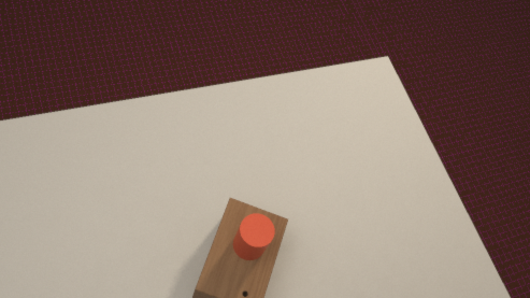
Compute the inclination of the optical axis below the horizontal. 59 deg
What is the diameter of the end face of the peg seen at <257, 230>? 1 in
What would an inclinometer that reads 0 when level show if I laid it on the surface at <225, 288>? 0 deg
